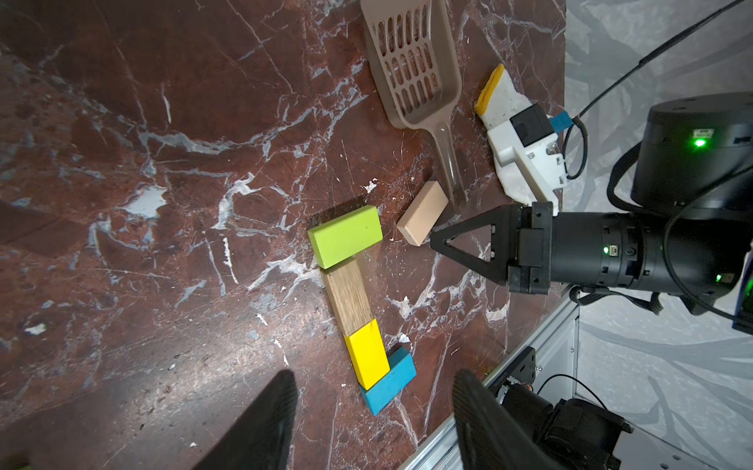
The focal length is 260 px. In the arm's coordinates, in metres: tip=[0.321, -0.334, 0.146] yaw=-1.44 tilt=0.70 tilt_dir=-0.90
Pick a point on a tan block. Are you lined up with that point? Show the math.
Tan block: at (422, 214)
Where the gripper would land if lowered straight down: (273, 285)
Error right in the image ≈ 0.141 m
Error up in the image ≈ 0.046 m
Image right, in the arm's axes = (cos(yaw), sin(yaw)) = (cos(-1.44), sin(-1.44)) = (0.130, -0.991)
Image up, in the arm's axes = (-sin(yaw), cos(yaw)) = (0.991, 0.130)
Move = error right × image right + error up × image up = 0.141 × (0.130, -0.991) + 0.046 × (0.991, 0.130) = (0.064, -0.134) m
New position = tip + move = (0.321, -0.334) + (0.064, -0.134) = (0.385, -0.468) m
Length of the move = √(0.064² + (-0.134)²) = 0.148 m
Lined up (within 0.02 m)? 0.148 ≥ 0.02, so no
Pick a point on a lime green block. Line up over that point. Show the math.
Lime green block: at (351, 232)
Where the gripper would land if lowered straight down: (273, 285)
Error right in the image ≈ 0.060 m
Error up in the image ≈ 0.035 m
Image right, in the arm's axes = (cos(yaw), sin(yaw)) = (cos(-1.44), sin(-1.44)) = (0.130, -0.991)
Image up, in the arm's axes = (-sin(yaw), cos(yaw)) = (0.991, 0.130)
Move = error right × image right + error up × image up = 0.060 × (0.130, -0.991) + 0.035 × (0.991, 0.130) = (0.042, -0.055) m
New position = tip + move = (0.321, -0.334) + (0.042, -0.055) = (0.363, -0.389) m
Length of the move = √(0.042² + (-0.055)²) = 0.069 m
Lined up already (within 0.02 m)? 0.069 ≥ 0.02, so no
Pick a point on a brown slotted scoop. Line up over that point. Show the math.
Brown slotted scoop: at (411, 47)
Where the gripper would land if lowered straight down: (273, 285)
Error right in the image ≈ 0.132 m
Error up in the image ≈ 0.191 m
Image right, in the arm's axes = (cos(yaw), sin(yaw)) = (cos(-1.44), sin(-1.44)) = (0.130, -0.991)
Image up, in the arm's axes = (-sin(yaw), cos(yaw)) = (0.991, 0.130)
Move = error right × image right + error up × image up = 0.132 × (0.130, -0.991) + 0.191 × (0.991, 0.130) = (0.206, -0.106) m
New position = tip + move = (0.321, -0.334) + (0.206, -0.106) = (0.527, -0.440) m
Length of the move = √(0.206² + (-0.106)²) = 0.232 m
Lined up already (within 0.02 m)? 0.232 ≥ 0.02, so no
